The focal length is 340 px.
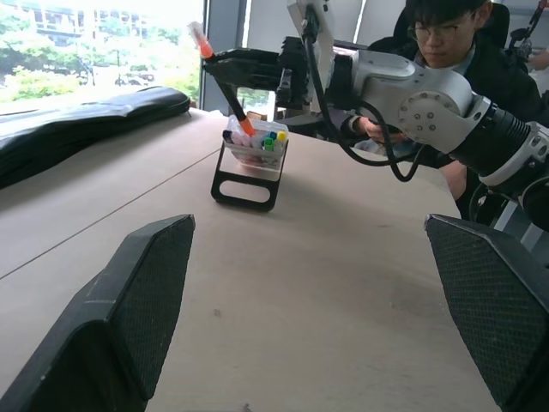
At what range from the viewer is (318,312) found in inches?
9.70

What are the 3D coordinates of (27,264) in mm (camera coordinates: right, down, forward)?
(-184, 43, 248)

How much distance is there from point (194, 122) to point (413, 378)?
1.896 ft

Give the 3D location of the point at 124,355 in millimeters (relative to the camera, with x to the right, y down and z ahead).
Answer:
(-27, 27, 60)

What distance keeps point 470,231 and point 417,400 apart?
0.165m

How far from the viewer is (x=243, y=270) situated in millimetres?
277

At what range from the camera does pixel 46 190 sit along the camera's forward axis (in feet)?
1.132

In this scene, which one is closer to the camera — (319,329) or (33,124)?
(319,329)

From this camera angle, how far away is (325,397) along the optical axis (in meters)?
0.188

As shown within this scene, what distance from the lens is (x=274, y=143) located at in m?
0.383

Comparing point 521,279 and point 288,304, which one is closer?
point 521,279

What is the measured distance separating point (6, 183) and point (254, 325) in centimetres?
31.3

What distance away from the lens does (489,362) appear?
71 millimetres

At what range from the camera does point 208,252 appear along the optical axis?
29.2 centimetres

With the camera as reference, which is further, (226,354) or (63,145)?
(63,145)

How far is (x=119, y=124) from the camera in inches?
20.56

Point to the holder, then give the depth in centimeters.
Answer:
(250, 158), 41.4 centimeters

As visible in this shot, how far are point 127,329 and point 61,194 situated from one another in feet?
1.128
